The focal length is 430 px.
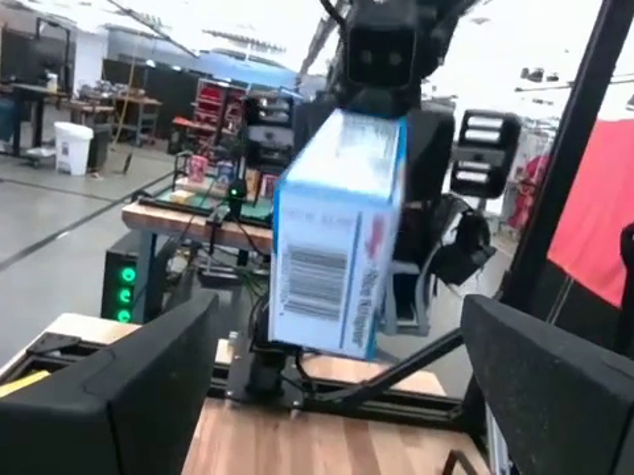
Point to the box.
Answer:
(337, 231)

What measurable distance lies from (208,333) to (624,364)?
0.258ft

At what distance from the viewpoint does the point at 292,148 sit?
305 millimetres

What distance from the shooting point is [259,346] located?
680 millimetres

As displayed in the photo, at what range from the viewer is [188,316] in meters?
0.088

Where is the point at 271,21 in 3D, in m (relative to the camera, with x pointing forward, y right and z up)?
(5.111, -0.549, 2.587)

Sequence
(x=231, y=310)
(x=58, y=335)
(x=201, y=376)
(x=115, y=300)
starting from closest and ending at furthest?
(x=201, y=376) → (x=58, y=335) → (x=115, y=300) → (x=231, y=310)

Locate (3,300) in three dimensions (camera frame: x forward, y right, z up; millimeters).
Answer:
(2476, -1868, -373)

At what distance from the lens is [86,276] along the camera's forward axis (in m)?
3.004

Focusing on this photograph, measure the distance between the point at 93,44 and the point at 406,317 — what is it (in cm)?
507.6

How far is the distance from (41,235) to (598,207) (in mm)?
4326

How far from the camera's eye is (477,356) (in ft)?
0.326

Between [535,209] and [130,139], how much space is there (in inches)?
222.56

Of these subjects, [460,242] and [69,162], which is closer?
[460,242]

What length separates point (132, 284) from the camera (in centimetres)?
217.0

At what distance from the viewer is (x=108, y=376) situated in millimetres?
62

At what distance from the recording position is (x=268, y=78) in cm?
529.5

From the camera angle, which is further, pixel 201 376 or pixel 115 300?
pixel 115 300
